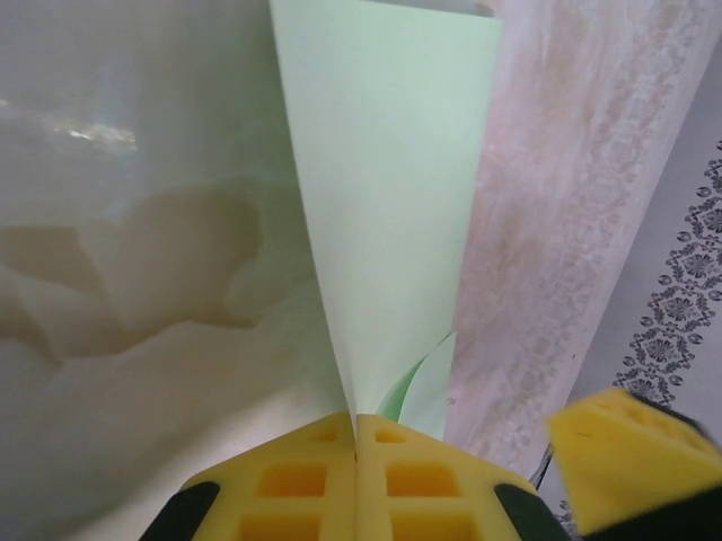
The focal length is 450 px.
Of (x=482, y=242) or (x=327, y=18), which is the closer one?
(x=327, y=18)

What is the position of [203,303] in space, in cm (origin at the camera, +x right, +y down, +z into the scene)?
(-2.6, 0.5, 7.8)

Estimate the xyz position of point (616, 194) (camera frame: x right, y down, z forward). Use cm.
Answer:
(20.3, -6.2, 34.1)

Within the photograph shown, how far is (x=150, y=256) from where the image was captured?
0.067m

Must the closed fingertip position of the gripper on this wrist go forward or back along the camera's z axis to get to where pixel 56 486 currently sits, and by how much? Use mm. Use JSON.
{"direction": "back", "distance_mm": 25}

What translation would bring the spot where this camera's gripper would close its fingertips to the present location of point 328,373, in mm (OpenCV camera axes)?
(-7, -8, 23)

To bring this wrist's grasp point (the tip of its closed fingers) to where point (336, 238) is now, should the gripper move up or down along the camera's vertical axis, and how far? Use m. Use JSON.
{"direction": "up", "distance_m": 0.042}

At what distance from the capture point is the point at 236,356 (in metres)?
0.089

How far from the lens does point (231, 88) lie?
0.068 metres

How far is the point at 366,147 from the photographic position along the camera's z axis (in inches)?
3.75

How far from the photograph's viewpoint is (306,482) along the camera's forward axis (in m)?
0.072

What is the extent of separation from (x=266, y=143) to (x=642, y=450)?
147 mm

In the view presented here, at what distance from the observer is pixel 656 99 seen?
0.328 m

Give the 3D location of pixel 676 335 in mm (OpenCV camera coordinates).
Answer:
(427, 81, 581)

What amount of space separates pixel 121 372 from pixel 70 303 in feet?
0.050

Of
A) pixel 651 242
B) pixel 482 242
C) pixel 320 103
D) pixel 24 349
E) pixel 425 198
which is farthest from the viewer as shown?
pixel 651 242

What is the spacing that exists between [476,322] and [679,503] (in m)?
0.091

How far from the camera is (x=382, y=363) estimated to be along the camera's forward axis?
12.9 centimetres

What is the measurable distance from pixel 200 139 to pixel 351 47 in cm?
3.5

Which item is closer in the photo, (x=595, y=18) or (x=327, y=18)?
(x=327, y=18)

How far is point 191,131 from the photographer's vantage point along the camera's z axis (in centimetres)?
6.5

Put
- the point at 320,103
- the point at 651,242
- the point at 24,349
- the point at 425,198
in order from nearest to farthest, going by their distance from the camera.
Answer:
the point at 24,349 → the point at 320,103 → the point at 425,198 → the point at 651,242

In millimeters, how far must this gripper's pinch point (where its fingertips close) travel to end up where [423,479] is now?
24

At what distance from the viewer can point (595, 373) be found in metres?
0.632

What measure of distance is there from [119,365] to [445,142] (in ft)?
0.308

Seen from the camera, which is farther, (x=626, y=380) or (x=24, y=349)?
(x=626, y=380)

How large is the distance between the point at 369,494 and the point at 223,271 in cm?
4.4
